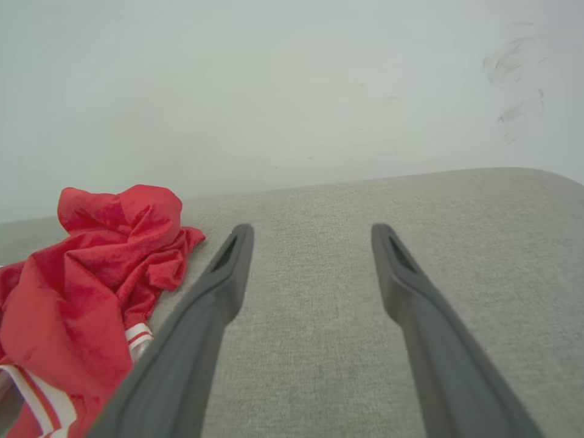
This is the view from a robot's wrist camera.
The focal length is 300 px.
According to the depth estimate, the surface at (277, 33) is 47.4 centimetres from the camera.
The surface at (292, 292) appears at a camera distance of 23.2 centimetres.
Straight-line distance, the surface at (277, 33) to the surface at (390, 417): 52.3 centimetres.
